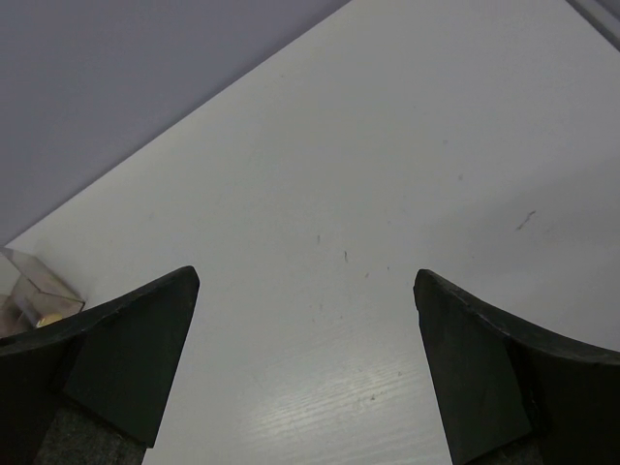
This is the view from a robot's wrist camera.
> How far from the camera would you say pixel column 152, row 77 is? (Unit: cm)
about 51.1 cm
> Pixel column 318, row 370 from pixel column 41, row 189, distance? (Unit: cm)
about 58.9 cm
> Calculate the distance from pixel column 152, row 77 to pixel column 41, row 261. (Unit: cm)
about 37.3 cm
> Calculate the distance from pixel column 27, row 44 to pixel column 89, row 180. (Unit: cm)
about 24.2 cm
